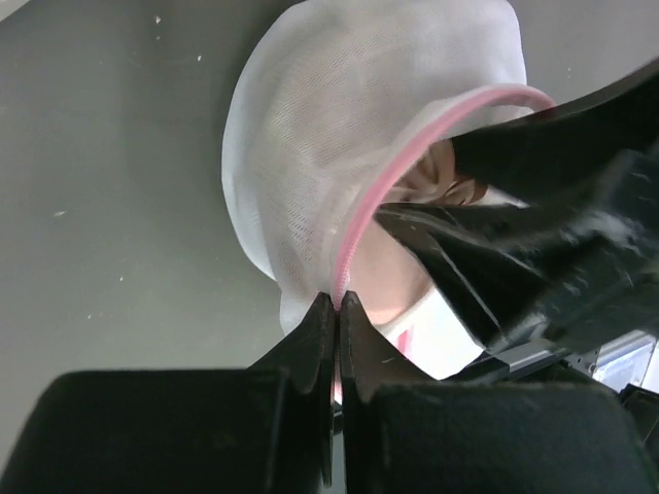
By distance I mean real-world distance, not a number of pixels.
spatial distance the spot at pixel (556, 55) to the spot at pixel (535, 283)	26 cm
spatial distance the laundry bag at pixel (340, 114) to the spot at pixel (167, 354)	16 cm
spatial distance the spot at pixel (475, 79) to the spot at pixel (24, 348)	24 cm
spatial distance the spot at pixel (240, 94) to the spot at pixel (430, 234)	11 cm
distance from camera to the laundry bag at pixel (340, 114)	16 cm
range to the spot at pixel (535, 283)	13 cm
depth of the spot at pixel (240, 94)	19 cm
